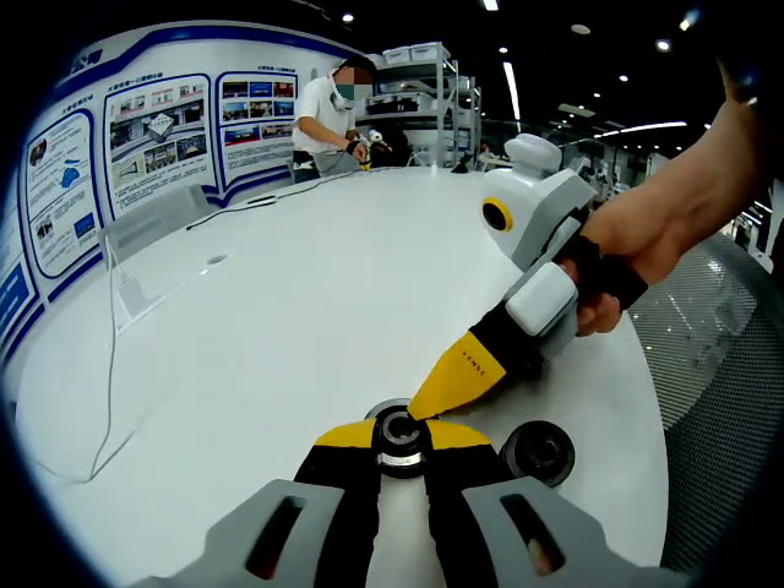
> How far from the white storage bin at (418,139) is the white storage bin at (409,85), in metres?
1.73 m.
